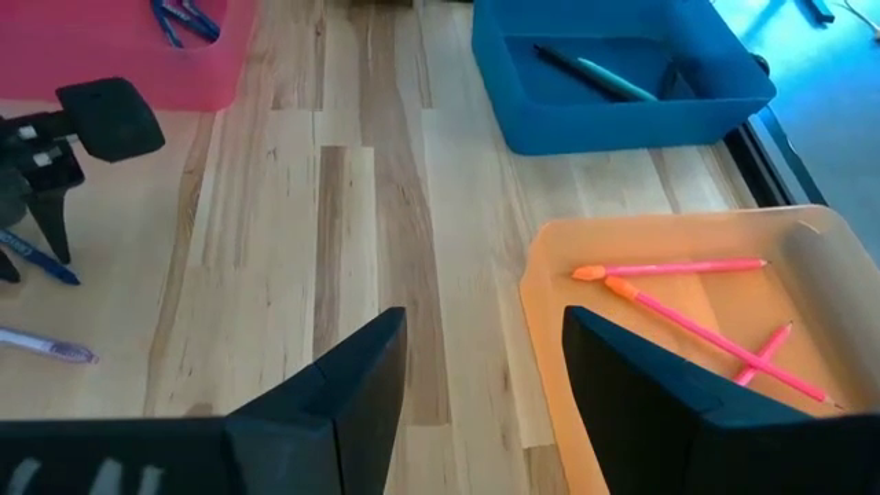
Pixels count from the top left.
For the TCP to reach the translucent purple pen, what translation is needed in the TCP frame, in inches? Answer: left 9.5, down 3.8, forward 5.1
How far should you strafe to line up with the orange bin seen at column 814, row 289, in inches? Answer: right 11.5
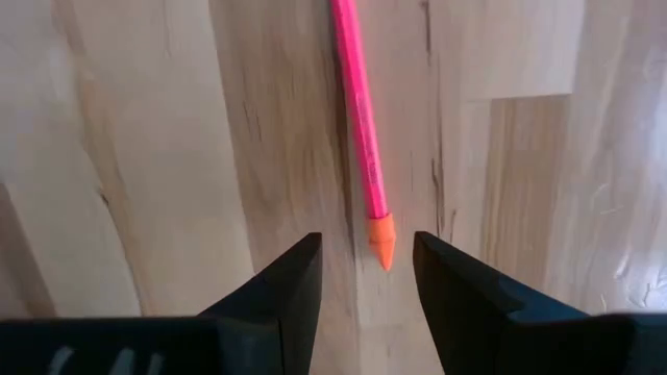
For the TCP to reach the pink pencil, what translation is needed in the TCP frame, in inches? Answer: left 0.3, up 2.5, forward 1.3
